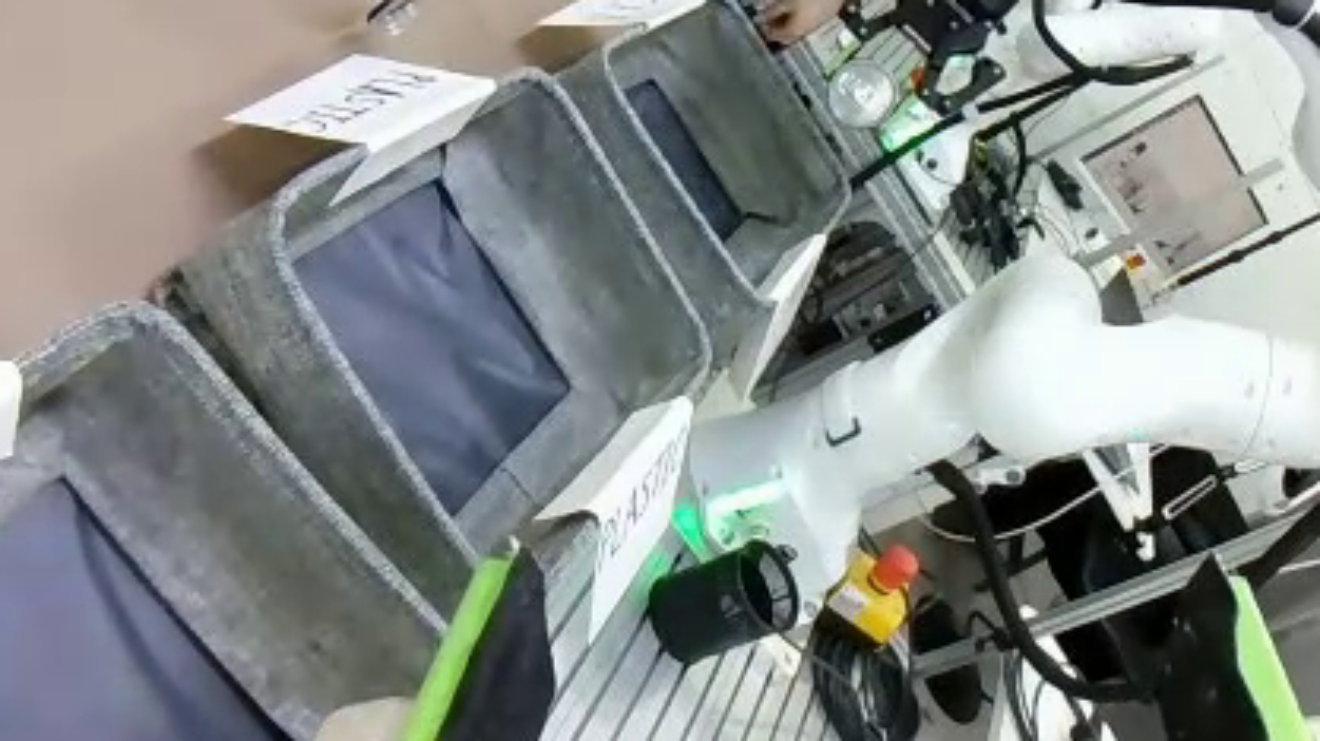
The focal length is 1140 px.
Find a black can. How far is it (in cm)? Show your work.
Location: (732, 600)
Edges: (657, 629), (793, 576)
Span in the image = √((793 - 657)² + (629 - 576)²) = 146 px
Real span ≈ 12.5 cm
Depth = focal length × real span / span in the image = 1140 × 12.5 / 146 = 97.6 cm
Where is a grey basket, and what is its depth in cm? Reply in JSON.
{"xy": [742, 150], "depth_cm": 103.0}
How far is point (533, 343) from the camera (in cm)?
73.8
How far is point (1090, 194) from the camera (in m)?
2.731
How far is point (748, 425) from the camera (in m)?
1.037
